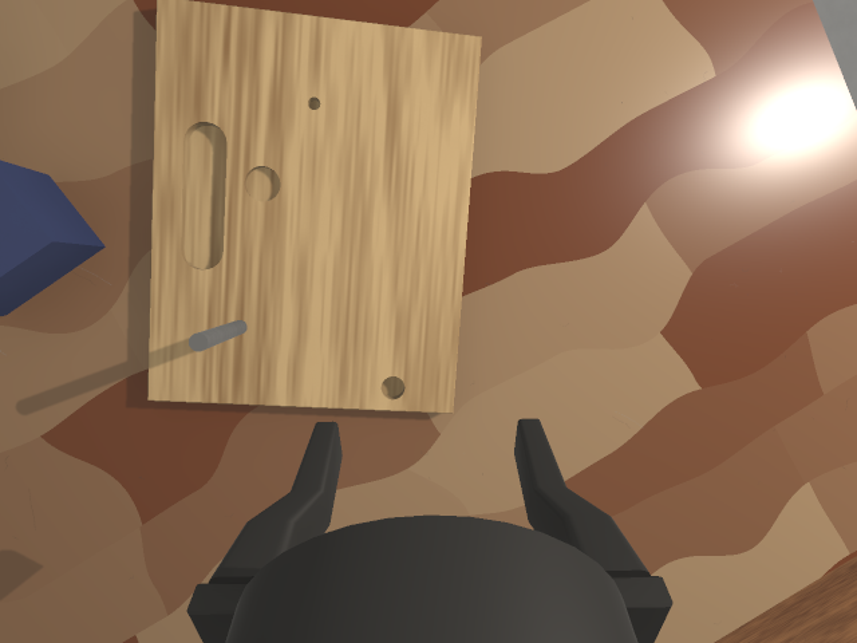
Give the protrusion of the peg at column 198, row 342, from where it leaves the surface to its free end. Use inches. 2.4
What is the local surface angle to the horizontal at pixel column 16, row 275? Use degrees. 89
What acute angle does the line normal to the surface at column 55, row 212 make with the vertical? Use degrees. 90
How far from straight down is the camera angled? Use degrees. 8
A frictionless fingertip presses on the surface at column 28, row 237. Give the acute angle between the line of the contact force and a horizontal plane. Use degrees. 90
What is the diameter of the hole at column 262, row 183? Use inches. 0.7
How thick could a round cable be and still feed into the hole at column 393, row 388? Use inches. 0.5
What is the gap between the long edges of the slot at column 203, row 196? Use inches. 0.8
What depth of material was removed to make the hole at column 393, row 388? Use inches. 0.3
